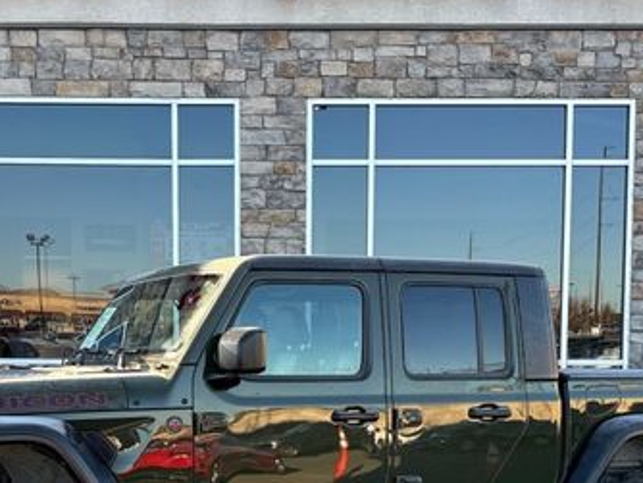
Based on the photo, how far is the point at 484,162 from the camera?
9008 millimetres

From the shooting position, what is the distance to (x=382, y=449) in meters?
4.05

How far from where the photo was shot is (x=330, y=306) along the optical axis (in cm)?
417

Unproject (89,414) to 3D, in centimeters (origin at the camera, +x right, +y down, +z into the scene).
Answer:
(-102, 76, 361)

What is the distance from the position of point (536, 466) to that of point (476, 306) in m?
0.88

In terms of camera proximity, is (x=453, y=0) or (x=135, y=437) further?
(x=453, y=0)

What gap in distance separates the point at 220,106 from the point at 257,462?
555 centimetres

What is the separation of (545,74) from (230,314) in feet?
19.7

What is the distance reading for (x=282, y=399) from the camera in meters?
3.90

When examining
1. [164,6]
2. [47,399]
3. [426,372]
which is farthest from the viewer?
[164,6]

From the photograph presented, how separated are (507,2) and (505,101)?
3.19ft

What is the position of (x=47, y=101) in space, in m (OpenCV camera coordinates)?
(-2.80, -1.43, 8.59)

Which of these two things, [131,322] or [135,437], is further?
[131,322]

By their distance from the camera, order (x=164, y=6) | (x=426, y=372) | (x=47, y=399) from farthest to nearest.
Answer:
(x=164, y=6)
(x=426, y=372)
(x=47, y=399)

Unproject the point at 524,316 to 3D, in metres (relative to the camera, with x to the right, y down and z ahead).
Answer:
(1.08, 0.40, 4.55)

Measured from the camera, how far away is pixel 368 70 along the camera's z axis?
28.9 feet

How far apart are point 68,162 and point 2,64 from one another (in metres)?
1.16

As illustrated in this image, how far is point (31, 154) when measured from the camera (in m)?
8.65

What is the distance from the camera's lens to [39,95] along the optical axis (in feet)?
28.1

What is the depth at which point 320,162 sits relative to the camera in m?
8.80

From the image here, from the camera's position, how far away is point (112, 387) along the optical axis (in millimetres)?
3691

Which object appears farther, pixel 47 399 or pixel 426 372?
pixel 426 372

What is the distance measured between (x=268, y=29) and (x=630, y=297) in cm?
462
